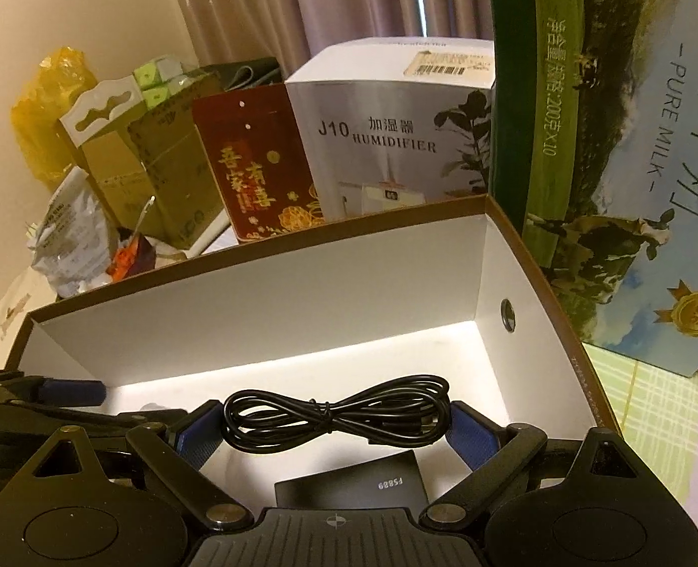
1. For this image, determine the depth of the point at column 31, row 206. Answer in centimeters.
Around 105.2 cm.
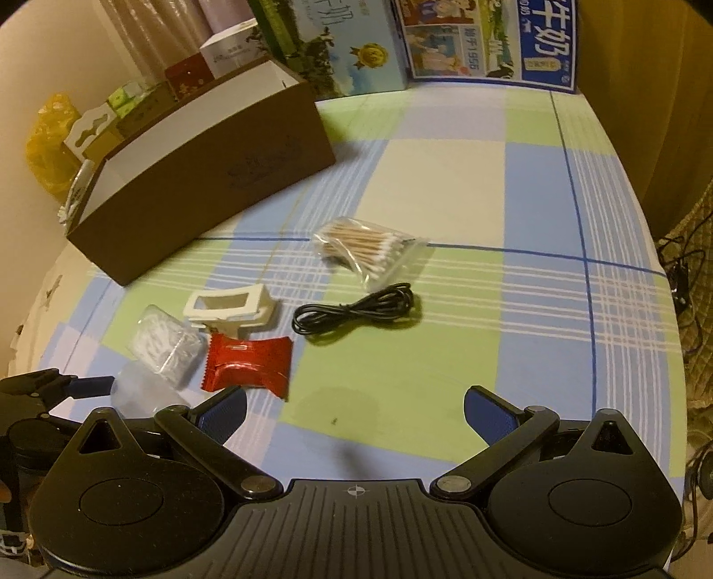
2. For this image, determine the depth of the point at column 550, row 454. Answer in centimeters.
Around 7.7 cm.
